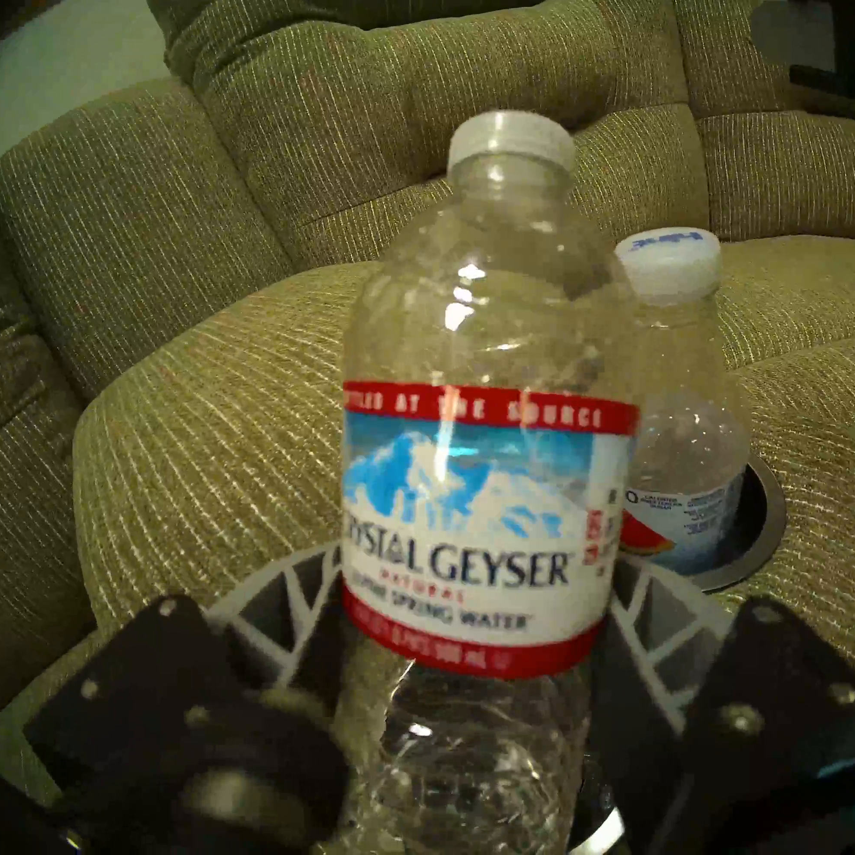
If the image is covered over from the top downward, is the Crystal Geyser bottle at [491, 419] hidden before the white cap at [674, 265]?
No
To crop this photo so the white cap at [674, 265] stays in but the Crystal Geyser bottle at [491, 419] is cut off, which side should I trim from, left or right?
Left
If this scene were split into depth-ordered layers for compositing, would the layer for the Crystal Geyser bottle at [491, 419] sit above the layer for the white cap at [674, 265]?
Yes
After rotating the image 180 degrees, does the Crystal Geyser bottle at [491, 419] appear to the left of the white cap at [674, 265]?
No
